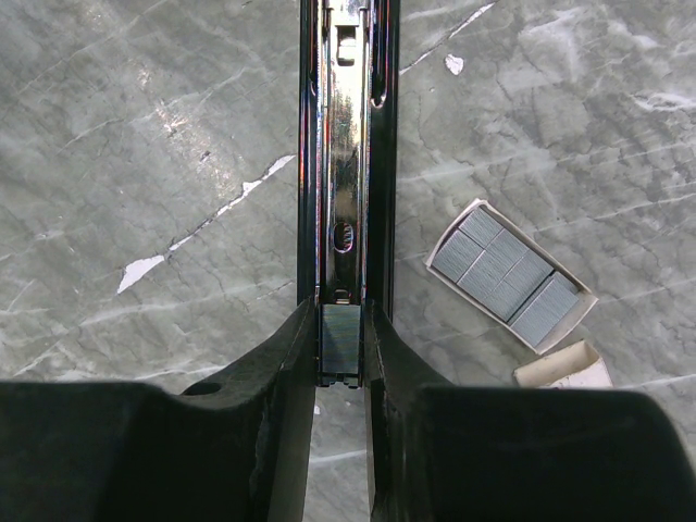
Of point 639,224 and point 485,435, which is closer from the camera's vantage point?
point 485,435

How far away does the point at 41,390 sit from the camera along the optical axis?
0.112 feet

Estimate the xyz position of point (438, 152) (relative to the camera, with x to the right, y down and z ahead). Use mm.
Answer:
(30, -38, 155)

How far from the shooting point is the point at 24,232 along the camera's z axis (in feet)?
0.530

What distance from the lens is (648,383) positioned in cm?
17.5

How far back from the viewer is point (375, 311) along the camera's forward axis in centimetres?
13.2

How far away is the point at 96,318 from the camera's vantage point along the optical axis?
6.67 inches

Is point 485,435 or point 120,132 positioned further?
point 120,132

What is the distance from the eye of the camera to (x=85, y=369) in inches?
6.86

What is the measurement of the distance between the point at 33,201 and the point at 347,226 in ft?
0.398

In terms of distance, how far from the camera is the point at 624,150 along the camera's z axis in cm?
15.4

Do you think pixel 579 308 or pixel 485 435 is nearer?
pixel 485 435

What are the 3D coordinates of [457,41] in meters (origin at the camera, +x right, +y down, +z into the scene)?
(0.035, -0.075, 0.146)

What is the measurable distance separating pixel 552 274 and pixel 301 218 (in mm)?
94

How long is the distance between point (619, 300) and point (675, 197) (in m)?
0.043

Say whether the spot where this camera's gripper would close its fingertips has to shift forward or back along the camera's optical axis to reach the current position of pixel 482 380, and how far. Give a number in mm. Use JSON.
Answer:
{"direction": "forward", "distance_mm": 25}

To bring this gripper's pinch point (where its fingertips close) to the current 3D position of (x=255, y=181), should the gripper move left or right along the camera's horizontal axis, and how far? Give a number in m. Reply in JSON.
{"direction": "left", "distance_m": 0.032}

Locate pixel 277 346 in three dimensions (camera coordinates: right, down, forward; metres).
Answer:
(-0.018, 0.021, 0.101)

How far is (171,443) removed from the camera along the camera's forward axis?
38mm

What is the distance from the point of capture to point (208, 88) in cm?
15.0

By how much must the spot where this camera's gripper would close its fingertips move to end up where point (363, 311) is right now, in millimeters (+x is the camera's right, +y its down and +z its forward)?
(8, -2, -15)

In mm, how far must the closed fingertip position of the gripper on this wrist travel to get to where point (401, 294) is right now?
29

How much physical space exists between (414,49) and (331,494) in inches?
7.19

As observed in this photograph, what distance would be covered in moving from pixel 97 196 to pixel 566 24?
178 millimetres
